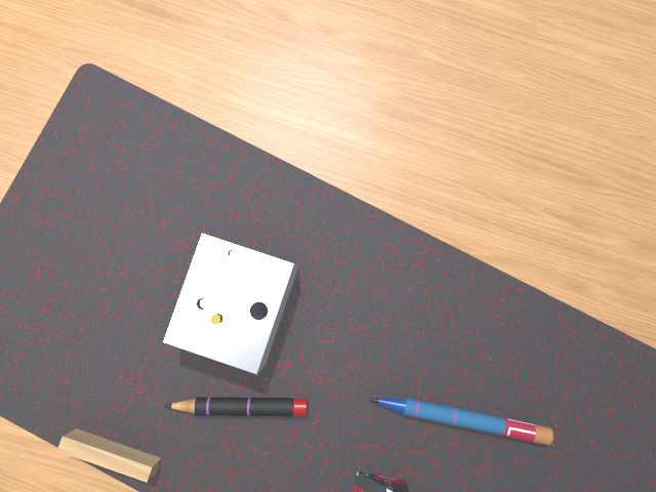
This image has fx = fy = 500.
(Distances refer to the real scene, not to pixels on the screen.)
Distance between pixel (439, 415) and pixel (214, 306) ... 19.7 cm
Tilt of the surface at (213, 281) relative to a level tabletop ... 0 degrees
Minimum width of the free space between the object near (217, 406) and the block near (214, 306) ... 2.5 cm
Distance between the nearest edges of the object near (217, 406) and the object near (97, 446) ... 4.2 cm
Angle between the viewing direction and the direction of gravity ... 5 degrees
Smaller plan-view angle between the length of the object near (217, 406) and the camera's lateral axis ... 1 degree
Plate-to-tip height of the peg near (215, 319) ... 0.9 cm
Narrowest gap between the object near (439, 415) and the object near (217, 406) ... 5.0 cm
